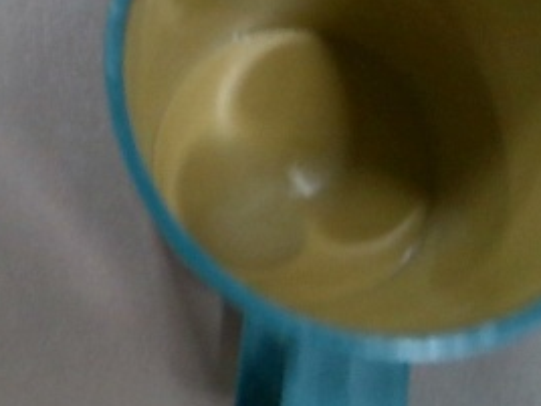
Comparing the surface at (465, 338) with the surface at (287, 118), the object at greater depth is the surface at (287, 118).
